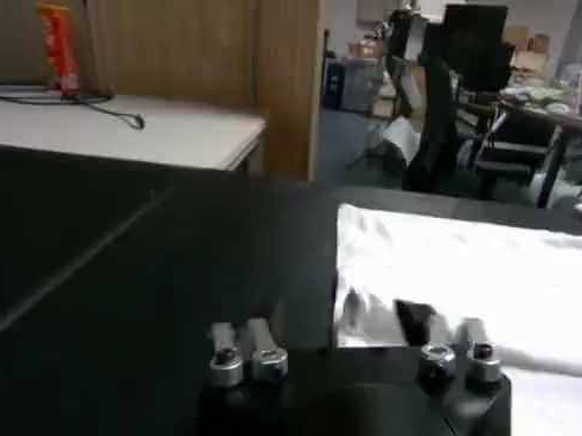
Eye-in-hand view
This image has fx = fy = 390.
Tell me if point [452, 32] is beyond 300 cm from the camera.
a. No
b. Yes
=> a.
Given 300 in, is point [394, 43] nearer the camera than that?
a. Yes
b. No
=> a.
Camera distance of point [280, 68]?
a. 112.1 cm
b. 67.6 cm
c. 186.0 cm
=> a.
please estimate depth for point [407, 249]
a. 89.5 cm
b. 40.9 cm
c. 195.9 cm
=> b.
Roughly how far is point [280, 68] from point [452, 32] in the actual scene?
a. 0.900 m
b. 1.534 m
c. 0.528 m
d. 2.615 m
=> b.
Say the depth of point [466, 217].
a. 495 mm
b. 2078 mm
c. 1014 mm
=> a.
